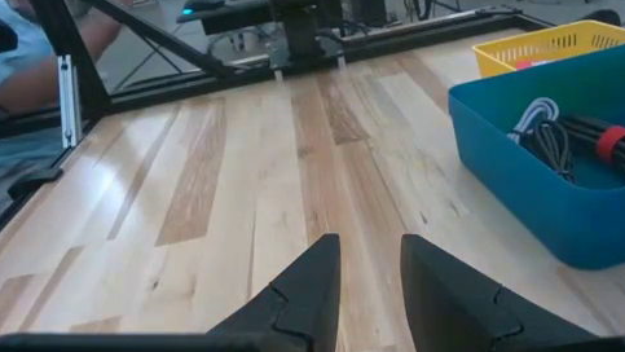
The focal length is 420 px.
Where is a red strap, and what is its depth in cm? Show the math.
Location: (616, 133)
Edges: (600, 157), (621, 127)
Apparent size = √((621 - 600)² + (157 - 127)²) = 37 px
Actual size ≈ 2.8 cm
Distance from the camera = focal length · actual size / apparent size = 420 · 2.8 / 37 = 31.8 cm
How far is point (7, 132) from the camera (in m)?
0.701
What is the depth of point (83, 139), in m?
0.628
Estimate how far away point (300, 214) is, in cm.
37.1
